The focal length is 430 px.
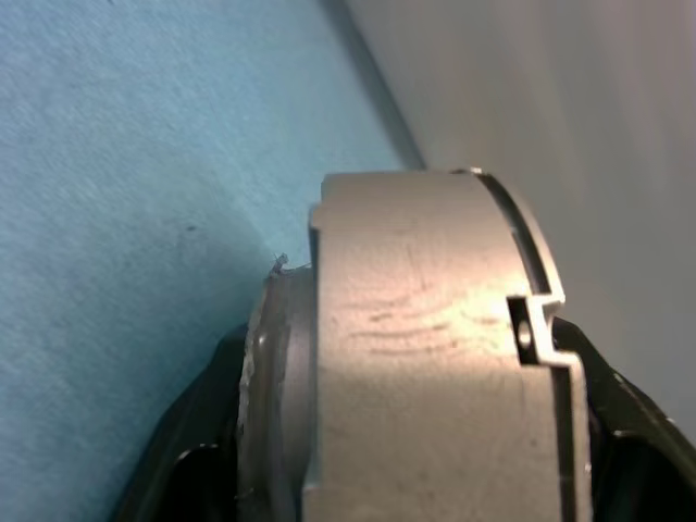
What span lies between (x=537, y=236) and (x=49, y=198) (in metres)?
0.096

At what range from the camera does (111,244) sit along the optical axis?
9.6 cm

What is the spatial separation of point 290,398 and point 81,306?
50mm

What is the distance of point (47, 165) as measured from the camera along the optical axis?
90 mm

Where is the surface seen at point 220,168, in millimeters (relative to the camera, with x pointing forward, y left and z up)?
(140, 42, 32)

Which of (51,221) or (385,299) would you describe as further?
(51,221)

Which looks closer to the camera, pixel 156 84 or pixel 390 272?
pixel 390 272

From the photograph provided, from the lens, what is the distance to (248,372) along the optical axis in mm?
69

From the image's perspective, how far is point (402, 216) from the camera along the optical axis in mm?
70

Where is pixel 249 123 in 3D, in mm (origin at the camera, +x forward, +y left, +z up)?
(165, 38, 55)

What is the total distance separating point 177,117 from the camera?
132 millimetres

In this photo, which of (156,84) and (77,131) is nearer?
(77,131)

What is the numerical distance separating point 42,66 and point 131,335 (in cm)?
6.6

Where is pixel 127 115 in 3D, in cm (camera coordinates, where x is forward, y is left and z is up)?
(11.5, 6.0, 4.1)

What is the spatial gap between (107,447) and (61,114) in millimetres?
75

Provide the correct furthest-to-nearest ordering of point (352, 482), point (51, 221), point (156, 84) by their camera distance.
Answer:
point (156, 84)
point (51, 221)
point (352, 482)

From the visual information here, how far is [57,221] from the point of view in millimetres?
88

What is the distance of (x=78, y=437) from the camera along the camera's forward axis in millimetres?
74

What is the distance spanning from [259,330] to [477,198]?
0.044 meters

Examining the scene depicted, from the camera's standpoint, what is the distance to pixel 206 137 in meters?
0.140

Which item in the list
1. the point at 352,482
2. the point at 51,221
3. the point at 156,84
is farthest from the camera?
the point at 156,84

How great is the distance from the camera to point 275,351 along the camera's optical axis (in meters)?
0.069

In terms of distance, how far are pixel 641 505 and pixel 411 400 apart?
4.2cm
